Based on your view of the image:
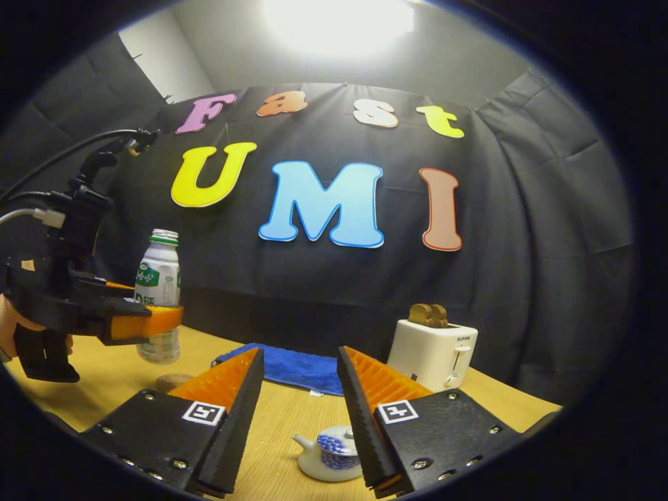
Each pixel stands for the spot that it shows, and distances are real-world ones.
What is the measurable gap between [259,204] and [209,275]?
1.047 ft

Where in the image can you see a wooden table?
(474,396)

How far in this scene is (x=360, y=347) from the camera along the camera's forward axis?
61.6cm

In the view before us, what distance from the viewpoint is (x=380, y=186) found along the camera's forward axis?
718 mm

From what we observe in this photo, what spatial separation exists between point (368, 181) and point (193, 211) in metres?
0.642

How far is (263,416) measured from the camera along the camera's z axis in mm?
241

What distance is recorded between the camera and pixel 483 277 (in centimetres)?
65.1

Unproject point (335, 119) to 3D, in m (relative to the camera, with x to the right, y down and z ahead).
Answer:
(0.033, -0.632, 0.797)

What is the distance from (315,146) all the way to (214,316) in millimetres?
784

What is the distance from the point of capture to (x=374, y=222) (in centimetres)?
68.8

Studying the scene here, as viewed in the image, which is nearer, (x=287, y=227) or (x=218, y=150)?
(x=287, y=227)

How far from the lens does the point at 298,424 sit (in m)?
0.237

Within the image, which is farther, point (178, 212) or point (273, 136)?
point (273, 136)

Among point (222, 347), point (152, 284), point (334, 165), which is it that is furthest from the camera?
point (334, 165)

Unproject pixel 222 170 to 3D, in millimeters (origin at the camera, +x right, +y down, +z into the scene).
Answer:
(-403, -349, 705)

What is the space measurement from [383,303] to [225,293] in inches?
19.54

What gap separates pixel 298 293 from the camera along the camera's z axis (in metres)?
0.644

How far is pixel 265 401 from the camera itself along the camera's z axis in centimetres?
29.4
